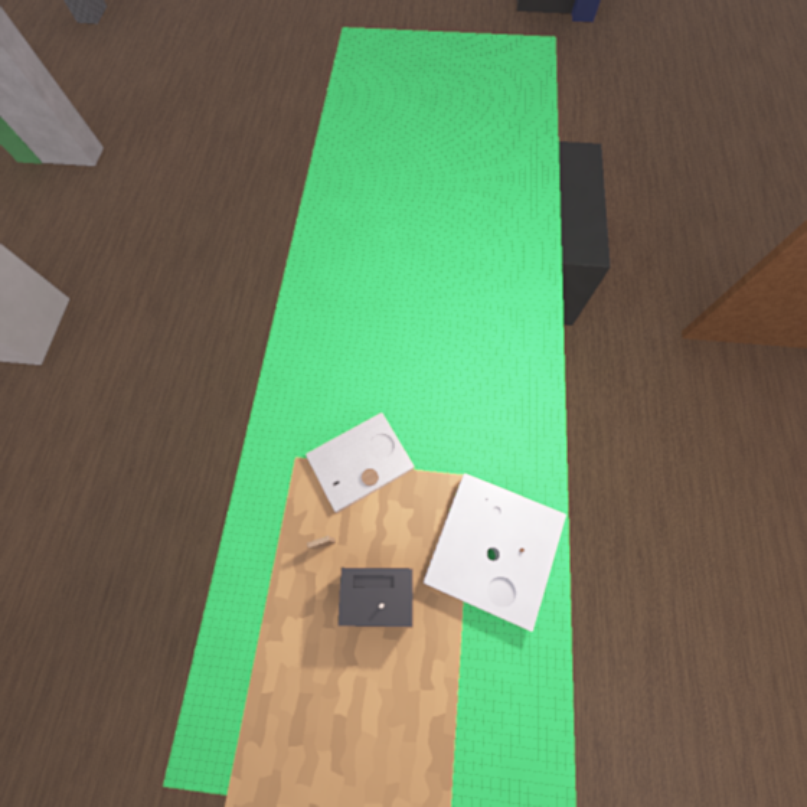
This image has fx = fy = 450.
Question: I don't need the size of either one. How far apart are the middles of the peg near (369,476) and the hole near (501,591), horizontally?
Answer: 23.5 cm

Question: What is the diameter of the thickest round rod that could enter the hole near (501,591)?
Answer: 3.8 cm

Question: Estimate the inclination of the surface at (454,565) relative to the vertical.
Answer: 90°

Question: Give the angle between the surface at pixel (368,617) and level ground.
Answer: 0°

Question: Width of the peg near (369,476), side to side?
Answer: 2.5 cm

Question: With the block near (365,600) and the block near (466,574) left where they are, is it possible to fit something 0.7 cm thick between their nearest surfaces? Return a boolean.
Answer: True

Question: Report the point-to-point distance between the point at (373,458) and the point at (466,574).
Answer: 20.6 cm

